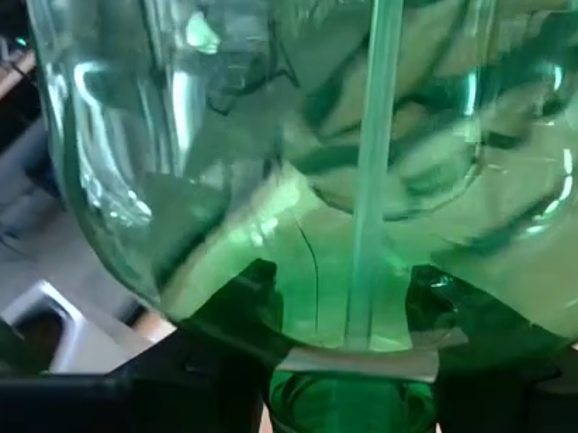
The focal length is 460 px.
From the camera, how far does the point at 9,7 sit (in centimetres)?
260.6

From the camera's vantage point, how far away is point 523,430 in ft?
0.195

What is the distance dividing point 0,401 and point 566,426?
0.057m

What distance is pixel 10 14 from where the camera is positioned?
261.8 centimetres

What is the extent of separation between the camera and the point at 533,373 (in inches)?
2.37

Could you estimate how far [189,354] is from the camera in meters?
0.065

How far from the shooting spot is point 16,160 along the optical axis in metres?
2.422

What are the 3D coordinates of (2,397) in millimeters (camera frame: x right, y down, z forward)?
(-22, 14, 36)

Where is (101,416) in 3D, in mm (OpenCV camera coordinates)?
(-15, 16, 36)

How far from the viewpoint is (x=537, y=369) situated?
0.200ft

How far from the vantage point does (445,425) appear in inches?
3.26

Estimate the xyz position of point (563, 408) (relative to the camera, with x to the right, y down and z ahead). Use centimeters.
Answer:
(3.2, 2.2, 5.2)

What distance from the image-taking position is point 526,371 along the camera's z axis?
0.199 feet
